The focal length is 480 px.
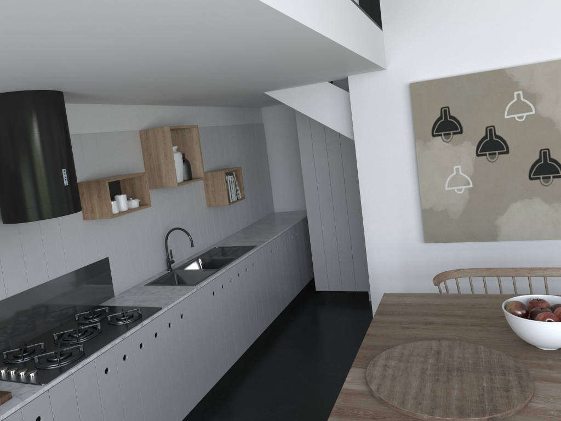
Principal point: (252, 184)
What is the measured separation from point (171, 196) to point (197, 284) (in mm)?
1010

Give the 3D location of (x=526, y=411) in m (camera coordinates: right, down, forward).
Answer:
(0.91, 0.75, 1.60)

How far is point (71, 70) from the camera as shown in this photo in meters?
2.12

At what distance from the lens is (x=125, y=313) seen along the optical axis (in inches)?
118

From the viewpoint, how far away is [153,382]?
2948 millimetres

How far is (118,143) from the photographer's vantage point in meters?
3.69

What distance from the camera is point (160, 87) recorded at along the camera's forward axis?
3.06 meters

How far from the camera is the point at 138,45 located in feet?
5.87

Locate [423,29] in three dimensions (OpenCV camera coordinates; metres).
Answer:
(1.26, -1.14, 3.57)

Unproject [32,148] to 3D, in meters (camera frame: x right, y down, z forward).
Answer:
(-1.15, -0.19, 2.51)

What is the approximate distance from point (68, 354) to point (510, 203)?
119 inches

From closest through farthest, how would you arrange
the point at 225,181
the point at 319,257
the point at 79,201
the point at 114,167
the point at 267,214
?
the point at 79,201, the point at 114,167, the point at 225,181, the point at 319,257, the point at 267,214

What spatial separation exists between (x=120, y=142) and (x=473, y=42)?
2.69m

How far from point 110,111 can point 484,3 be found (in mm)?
2800

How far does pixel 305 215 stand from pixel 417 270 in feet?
7.37

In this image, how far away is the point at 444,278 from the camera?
292cm

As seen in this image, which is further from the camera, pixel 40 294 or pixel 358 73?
pixel 358 73

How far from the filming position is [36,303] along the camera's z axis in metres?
2.90

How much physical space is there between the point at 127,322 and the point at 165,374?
0.45 meters

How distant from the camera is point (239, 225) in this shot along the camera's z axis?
216 inches

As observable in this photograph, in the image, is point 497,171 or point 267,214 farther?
point 267,214

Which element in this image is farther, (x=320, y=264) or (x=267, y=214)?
(x=267, y=214)

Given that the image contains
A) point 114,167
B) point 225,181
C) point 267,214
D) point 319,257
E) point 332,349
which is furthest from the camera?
point 267,214
